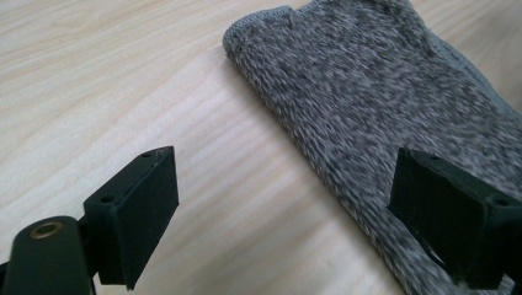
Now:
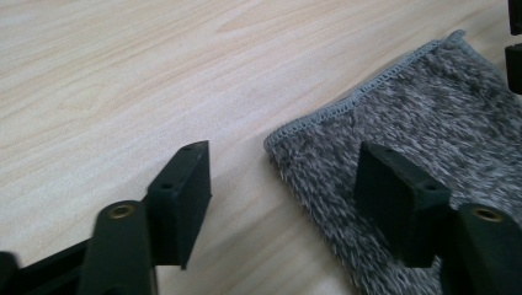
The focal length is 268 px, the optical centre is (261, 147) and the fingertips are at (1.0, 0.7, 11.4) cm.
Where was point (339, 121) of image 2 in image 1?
[278, 21]
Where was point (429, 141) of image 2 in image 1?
[352, 46]
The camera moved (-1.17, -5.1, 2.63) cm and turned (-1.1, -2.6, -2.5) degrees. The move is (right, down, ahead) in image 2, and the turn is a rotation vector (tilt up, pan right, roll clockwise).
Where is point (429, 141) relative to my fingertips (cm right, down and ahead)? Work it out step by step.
In image 1: (352, 46)
Lens distortion: small
Corrected for the turn = (352, 46) rotated by (1.1, 2.6, 2.5) degrees = (371, 43)
Shift in y = 43 - 141 = -98 px
Pixels from centre = 43 - 147 = -104 px
Depth = (focal length * move down - pixels from centre * move ahead) / shift = (268 * (-5.1) - (-104) * 2.63) / (-98) = (-1366.8 - (-273.52)) / (-98) = -1093.28 / (-98) = 11.2 cm
Right of the camera = (x - centre x) * depth / focal length = (429 - 261) * 11.2 / 268 = 7.0 cm
Down from the camera = (y - centre y) * depth / focal length = (141 - 147) * 11.2 / 268 = -0.3 cm
From the fingertips = (right, down, depth) - fingertips = (7.0, -0.3, 11.2) - (1.0, 0.7, 11.4) = (6.0, -1.0, -0.2) cm
Between the fingers? no
